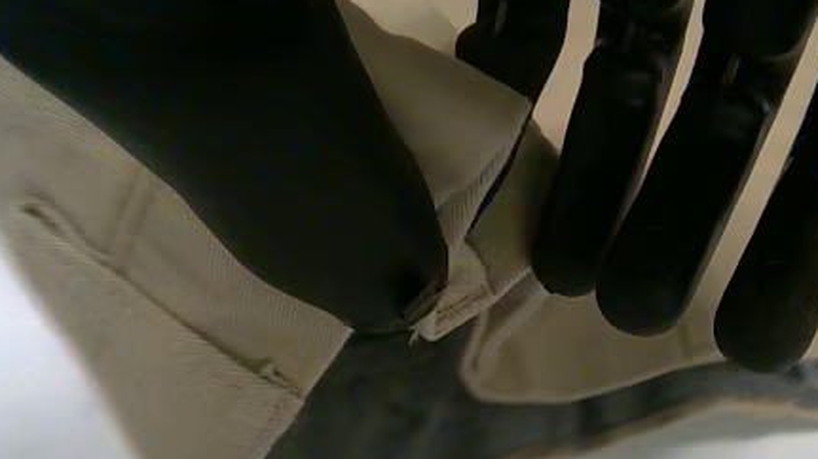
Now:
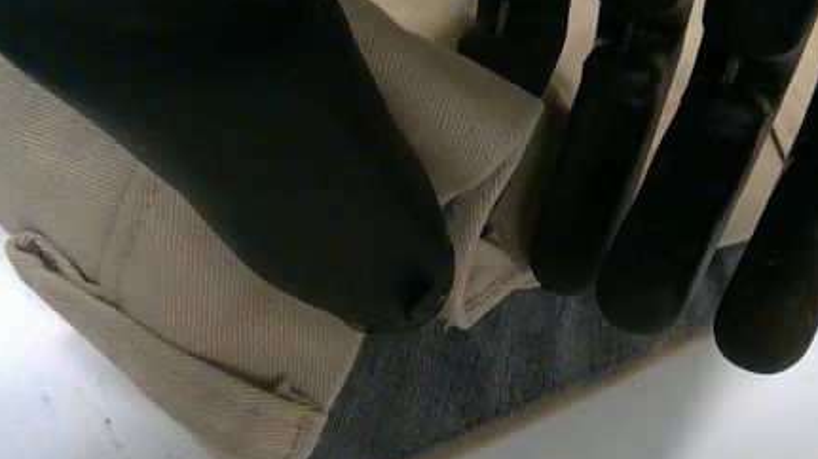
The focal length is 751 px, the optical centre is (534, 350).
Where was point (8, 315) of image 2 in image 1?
out of view
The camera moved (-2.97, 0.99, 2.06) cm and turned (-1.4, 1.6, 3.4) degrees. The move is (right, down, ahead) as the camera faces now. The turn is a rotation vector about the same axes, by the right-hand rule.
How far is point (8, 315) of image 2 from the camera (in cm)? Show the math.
In image 1: out of view, so can't triangulate
Depth by eye ≈ 12.8 cm
